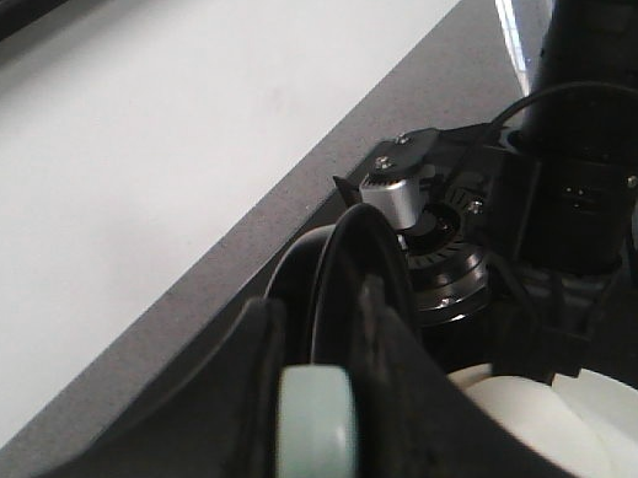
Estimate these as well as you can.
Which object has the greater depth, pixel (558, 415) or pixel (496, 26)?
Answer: pixel (496, 26)
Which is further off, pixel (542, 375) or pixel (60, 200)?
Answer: pixel (60, 200)
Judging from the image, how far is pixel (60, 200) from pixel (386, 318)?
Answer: 52.8 cm
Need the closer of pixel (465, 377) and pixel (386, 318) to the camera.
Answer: pixel (386, 318)
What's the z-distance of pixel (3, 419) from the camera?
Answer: 58.4 cm
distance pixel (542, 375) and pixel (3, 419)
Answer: 50.1 cm
